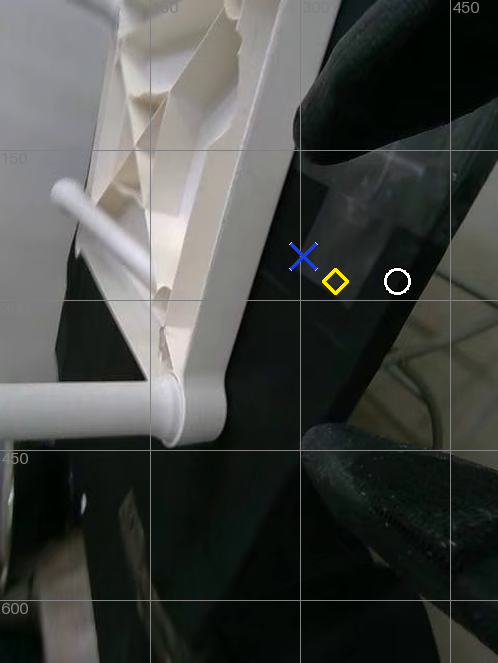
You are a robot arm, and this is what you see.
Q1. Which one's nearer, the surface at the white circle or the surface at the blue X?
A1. Pretty sure it's the surface at the white circle.

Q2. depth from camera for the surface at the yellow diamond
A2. I'd estimate 0.258m.

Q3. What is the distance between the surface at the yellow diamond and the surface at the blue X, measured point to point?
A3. approx 0.032m

